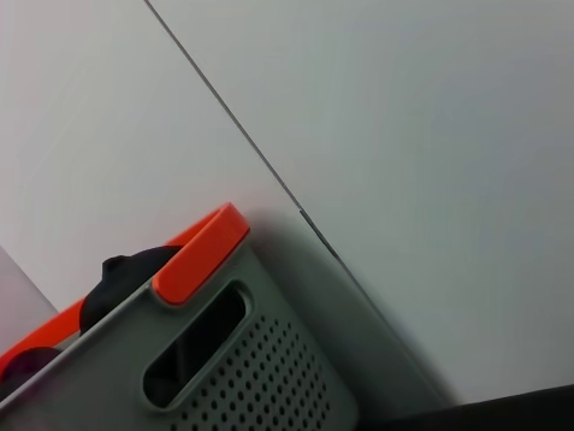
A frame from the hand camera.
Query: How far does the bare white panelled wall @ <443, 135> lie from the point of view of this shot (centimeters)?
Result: roughly 46 centimeters
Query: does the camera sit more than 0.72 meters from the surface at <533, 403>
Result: nope
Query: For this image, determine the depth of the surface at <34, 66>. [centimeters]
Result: roughly 63 centimeters
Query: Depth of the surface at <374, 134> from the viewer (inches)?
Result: roughly 19 inches
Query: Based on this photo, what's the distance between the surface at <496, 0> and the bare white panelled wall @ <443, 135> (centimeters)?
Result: roughly 9 centimeters
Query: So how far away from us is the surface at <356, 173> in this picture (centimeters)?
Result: roughly 51 centimeters
